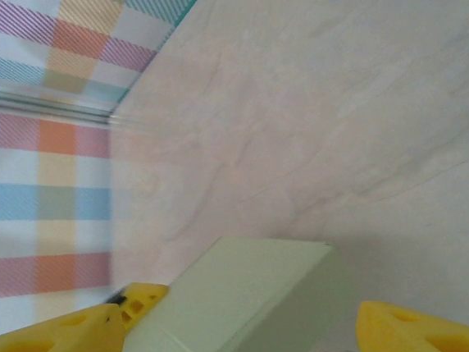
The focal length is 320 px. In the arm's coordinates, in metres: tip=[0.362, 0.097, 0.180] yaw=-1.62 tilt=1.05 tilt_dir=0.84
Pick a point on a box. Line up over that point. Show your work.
Box: pixel (238, 320)
Where the gripper would land: (465, 272)
Error right in the image ≈ -0.073 m
Error up in the image ≈ -0.024 m
Image right, in the arm's axes = (cos(yaw), sin(yaw)) = (cos(-1.62), sin(-1.62)) = (-0.049, -0.999)
Image up, in the arm's axes = (-sin(yaw), cos(yaw)) = (0.999, -0.049)
Move = error right × image right + error up × image up = -0.073 × (-0.049, -0.999) + (-0.024) × (0.999, -0.049) = (-0.020, 0.074) m
Target = tip + move = (0.362, 0.097) + (-0.020, 0.074) = (0.342, 0.171) m
Length of the move = √((-0.020)² + 0.074²) = 0.077 m
Already lined up (within 0.02 m)? 0.077 ≥ 0.02, so no
